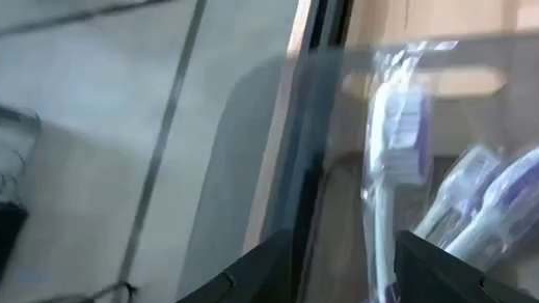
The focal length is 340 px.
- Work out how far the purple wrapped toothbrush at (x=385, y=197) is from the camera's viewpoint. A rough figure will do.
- 11 cm.
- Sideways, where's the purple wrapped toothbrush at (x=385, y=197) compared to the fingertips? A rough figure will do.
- 1 cm to the right.
